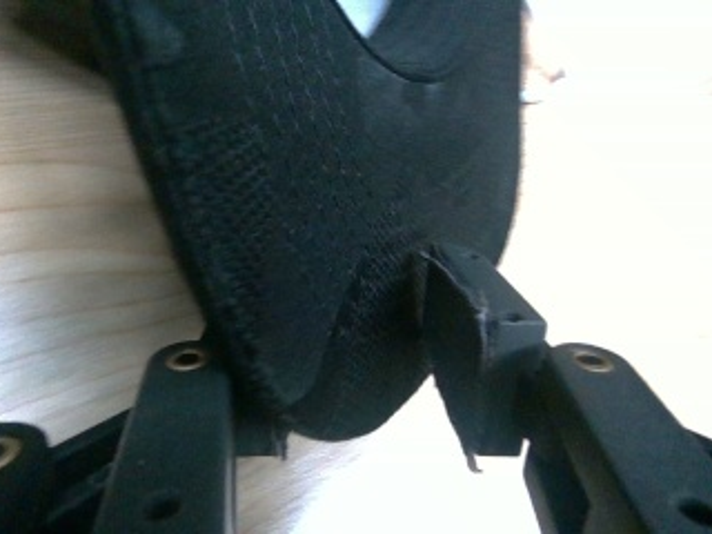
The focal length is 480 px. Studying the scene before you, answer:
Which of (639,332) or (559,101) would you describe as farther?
(559,101)

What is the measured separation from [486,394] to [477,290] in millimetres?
17

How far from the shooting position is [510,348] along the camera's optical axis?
0.075 meters

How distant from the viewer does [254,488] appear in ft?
0.346

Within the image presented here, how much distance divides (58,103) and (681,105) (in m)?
0.338

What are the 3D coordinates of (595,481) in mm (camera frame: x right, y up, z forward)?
(27, -25, 57)

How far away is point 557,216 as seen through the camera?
200mm

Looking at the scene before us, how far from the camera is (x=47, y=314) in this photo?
103mm

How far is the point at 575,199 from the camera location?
0.211 metres

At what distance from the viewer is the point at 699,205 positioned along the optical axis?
25.5cm

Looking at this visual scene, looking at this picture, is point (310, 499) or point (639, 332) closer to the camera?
point (310, 499)

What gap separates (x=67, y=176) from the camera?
0.119 m

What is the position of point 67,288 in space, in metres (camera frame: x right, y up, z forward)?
(-0.067, -0.005, 0.107)

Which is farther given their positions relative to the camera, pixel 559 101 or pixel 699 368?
pixel 559 101

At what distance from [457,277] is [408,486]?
0.063 metres

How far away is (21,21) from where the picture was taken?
135 millimetres

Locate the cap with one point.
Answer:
(334, 190)

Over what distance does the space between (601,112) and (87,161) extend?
0.247 meters
